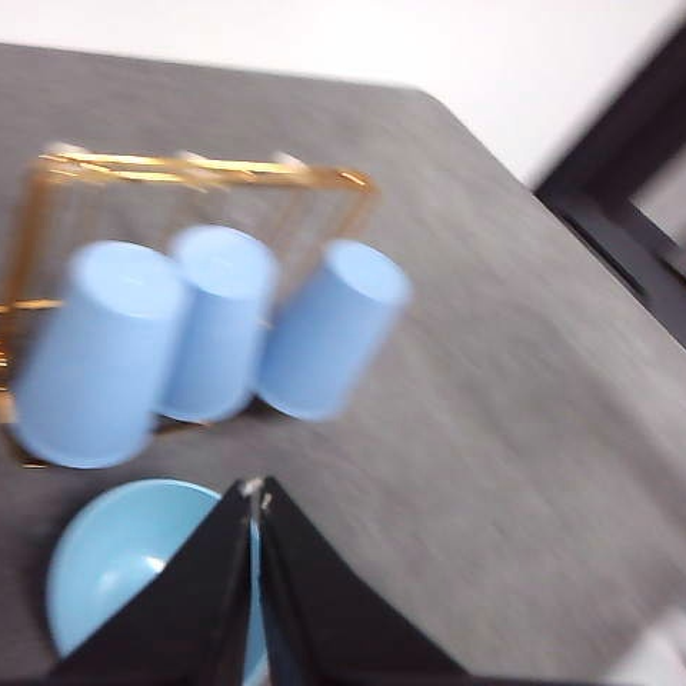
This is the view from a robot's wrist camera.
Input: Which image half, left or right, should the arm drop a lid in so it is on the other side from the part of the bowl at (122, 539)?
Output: Right
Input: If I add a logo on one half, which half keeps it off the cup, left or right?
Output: Right
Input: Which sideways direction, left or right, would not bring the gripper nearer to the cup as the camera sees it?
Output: Right
